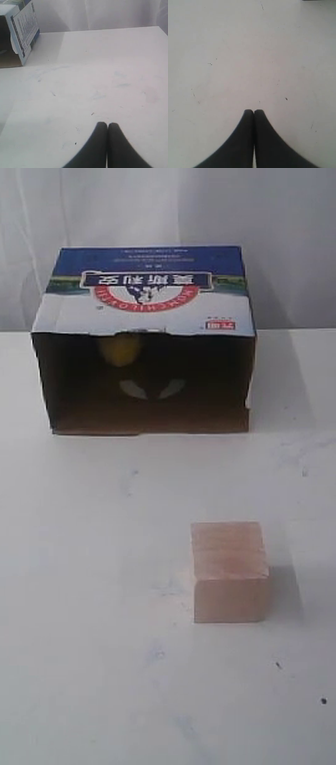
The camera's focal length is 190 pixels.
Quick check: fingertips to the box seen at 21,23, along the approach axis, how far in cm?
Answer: 36.0 cm
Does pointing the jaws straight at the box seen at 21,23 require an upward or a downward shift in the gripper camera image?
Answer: up
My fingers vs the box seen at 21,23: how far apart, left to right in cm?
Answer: left: 19.2 cm
